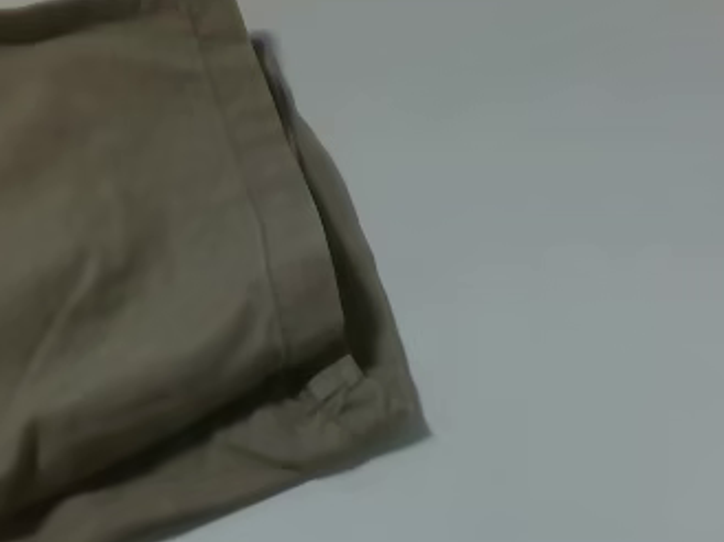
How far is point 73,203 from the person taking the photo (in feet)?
1.771

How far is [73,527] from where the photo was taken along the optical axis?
443mm

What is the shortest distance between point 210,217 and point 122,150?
0.059 meters

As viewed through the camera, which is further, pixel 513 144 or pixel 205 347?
pixel 513 144

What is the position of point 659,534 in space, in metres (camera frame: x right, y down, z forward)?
(0.100, 0.088, 0.443)

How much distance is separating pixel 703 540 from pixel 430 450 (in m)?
0.097

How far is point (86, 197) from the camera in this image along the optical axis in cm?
54.2

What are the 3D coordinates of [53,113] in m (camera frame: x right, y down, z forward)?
(-0.130, -0.066, 0.579)

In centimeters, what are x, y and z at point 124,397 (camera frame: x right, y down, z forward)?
(-8.1, 4.3, 45.8)

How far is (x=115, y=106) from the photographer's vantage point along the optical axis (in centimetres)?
58.3

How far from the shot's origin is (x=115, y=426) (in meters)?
0.457

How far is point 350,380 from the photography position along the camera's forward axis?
482mm

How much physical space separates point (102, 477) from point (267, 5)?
0.904ft

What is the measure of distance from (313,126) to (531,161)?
3.75 inches

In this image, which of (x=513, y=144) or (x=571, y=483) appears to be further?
(x=513, y=144)

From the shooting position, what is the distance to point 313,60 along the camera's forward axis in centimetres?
61.8

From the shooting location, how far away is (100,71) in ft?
1.965

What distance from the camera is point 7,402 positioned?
461 millimetres

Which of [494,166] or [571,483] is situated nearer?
[571,483]

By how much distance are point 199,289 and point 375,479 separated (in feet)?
0.318

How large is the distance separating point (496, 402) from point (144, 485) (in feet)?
0.422
